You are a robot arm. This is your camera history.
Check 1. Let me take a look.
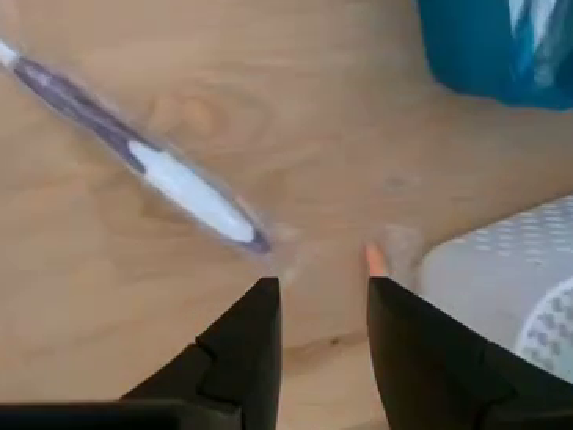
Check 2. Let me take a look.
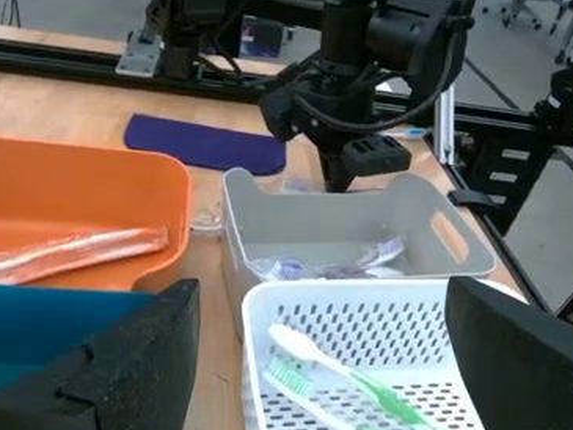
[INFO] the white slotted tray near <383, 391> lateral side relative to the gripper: Right.
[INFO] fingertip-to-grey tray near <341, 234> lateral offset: Right 52 millimetres.
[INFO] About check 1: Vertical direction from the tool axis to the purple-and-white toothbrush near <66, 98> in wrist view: Up.
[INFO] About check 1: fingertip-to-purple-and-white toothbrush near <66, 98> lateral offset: Left 84 millimetres.
